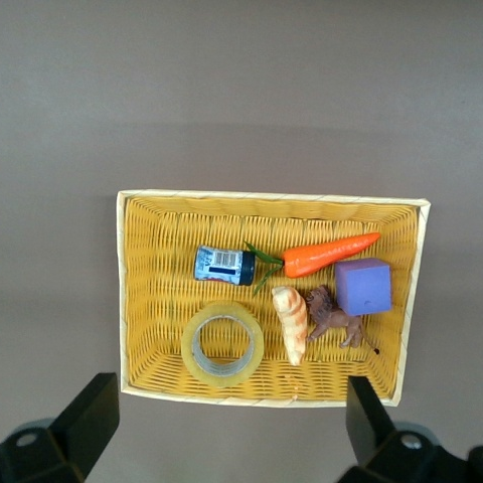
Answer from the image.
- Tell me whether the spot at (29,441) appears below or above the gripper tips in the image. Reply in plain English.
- The spot at (29,441) appears below the gripper tips in the image.
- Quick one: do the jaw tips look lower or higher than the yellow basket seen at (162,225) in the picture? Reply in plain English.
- The jaw tips are lower in the picture.
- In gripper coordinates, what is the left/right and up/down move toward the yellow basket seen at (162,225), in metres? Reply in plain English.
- Move the gripper 0.123 meters to the left and 0.040 meters up.
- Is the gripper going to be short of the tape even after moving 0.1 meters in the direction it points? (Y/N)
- Y
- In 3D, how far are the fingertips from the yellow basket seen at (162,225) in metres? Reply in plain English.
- 0.405 meters from the fingertips.
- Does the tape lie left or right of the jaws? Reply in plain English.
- left
